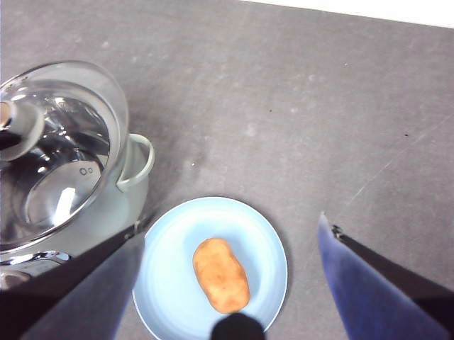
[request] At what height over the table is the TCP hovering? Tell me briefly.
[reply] The tool tip's height over the table is 32.1 centimeters.
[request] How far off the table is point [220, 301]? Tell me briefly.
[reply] Point [220, 301] is 5.1 centimeters above the table.
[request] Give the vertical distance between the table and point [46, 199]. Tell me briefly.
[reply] Measured up from the table, point [46, 199] is at 3.9 centimeters.
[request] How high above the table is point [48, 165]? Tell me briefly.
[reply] Point [48, 165] is 4.9 centimeters above the table.
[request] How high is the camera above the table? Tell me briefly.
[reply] The camera is 45.1 centimeters above the table.
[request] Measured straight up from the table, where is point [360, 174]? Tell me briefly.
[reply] Measured up from the table, point [360, 174] is at 0.0 centimeters.
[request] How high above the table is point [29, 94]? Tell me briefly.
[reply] Measured up from the table, point [29, 94] is at 14.1 centimeters.
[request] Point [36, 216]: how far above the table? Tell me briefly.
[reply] Point [36, 216] is 4.0 centimeters above the table.
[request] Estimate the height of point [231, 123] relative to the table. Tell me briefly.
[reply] Relative to the table, the height of point [231, 123] is 0.0 centimeters.
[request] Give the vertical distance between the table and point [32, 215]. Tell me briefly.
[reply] Relative to the table, the height of point [32, 215] is 4.0 centimeters.
